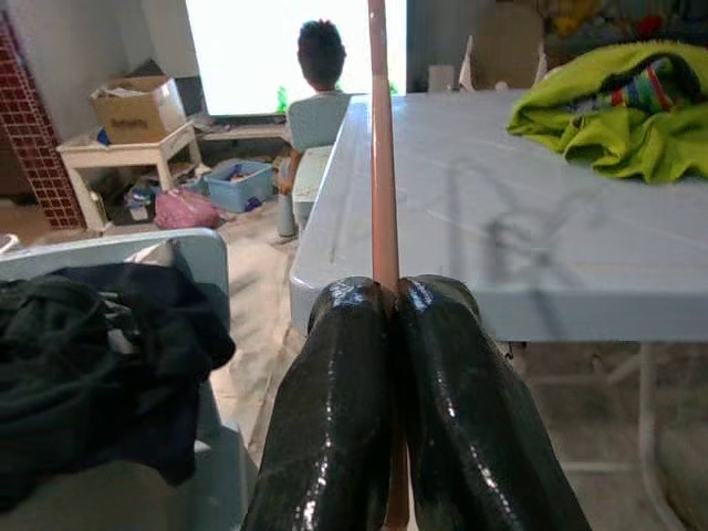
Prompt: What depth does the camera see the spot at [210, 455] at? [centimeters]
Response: The range from the camera to the spot at [210, 455] is 73.9 cm.

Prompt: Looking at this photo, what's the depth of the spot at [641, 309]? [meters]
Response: Relative to the camera, the spot at [641, 309] sits at a depth of 0.288 m.

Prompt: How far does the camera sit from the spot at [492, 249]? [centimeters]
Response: The distance between the lens and the spot at [492, 249] is 34.7 cm.

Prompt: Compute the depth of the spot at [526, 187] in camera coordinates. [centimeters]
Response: Measured from the camera, the spot at [526, 187] is 46.2 cm away.

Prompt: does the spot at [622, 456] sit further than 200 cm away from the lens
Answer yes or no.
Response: No

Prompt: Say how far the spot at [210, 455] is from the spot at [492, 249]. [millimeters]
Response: The segment joining the spot at [210, 455] and the spot at [492, 249] has a length of 620 mm.

